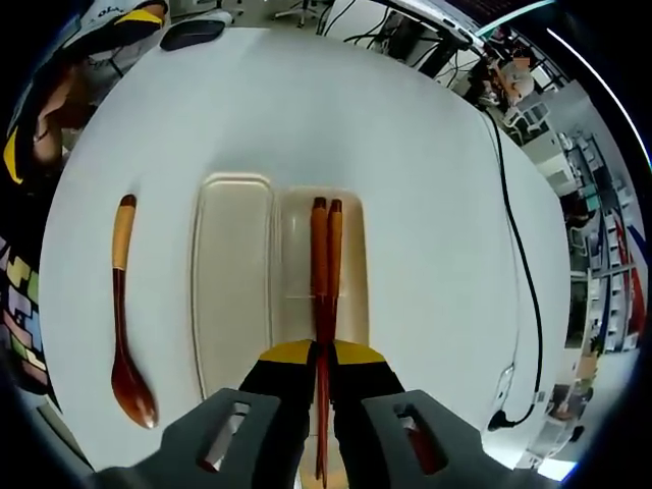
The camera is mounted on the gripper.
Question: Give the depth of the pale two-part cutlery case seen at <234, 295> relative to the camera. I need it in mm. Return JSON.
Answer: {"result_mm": 122}

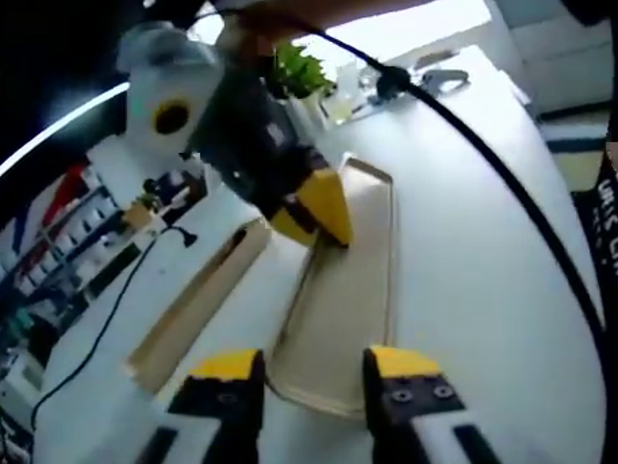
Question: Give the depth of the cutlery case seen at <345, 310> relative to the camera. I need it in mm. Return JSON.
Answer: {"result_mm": 146}

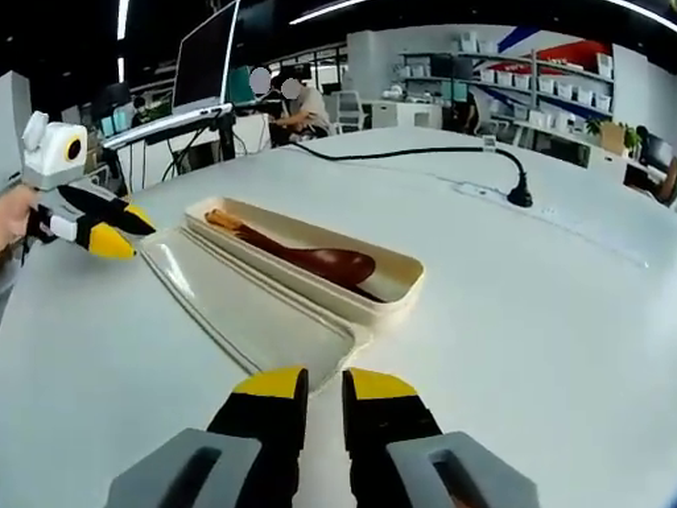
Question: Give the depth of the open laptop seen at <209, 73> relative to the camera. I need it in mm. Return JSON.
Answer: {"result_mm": 458}

